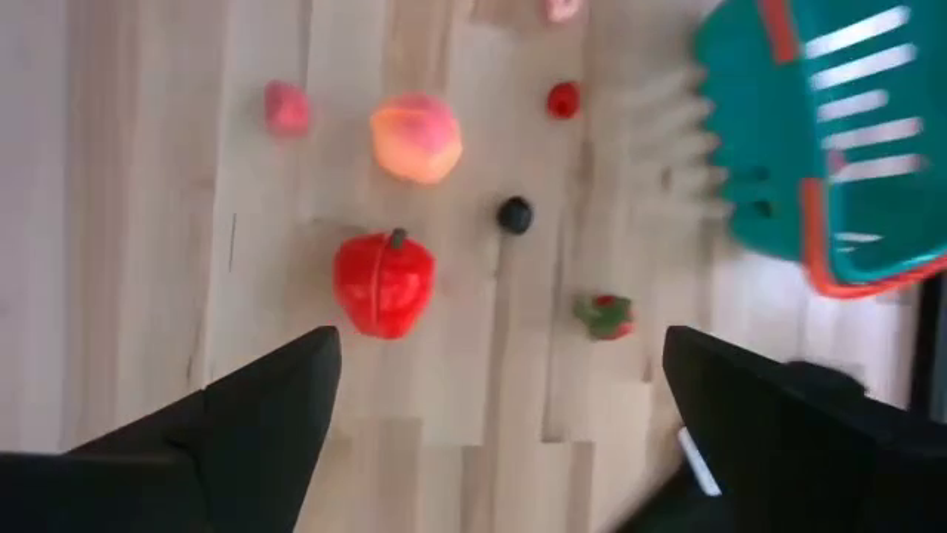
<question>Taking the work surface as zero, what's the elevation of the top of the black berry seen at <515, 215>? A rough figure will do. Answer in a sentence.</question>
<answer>It reaches 0.02 m.</answer>
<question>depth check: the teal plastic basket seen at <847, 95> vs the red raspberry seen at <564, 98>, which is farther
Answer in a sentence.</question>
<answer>The teal plastic basket sits farther back.</answer>
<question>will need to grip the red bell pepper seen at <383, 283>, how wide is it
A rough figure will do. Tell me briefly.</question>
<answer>The red bell pepper seen at <383, 283>: about 0.06 m.</answer>
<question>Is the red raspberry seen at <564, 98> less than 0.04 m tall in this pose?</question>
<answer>Yes</answer>
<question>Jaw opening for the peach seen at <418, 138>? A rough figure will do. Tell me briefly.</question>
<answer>Somewhere near 0.05 m.</answer>
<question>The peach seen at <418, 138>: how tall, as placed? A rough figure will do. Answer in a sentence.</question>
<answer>I'd say 0.04 m.</answer>
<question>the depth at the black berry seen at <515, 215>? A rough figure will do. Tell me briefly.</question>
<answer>Close to 0.31 m.</answer>
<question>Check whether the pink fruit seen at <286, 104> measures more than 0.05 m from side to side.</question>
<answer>No</answer>
